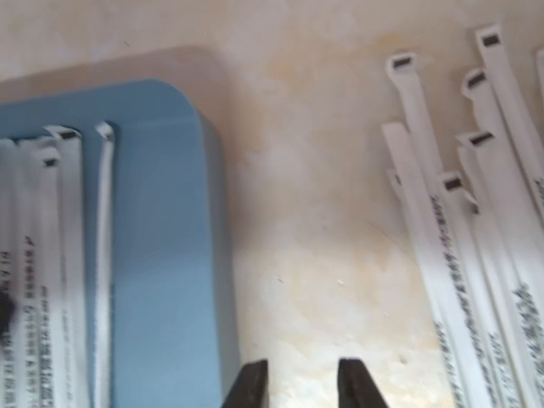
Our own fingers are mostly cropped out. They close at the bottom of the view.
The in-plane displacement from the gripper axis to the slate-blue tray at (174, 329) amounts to 0.07 m to the left and 0.06 m down.
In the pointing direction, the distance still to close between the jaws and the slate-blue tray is 0.08 m.
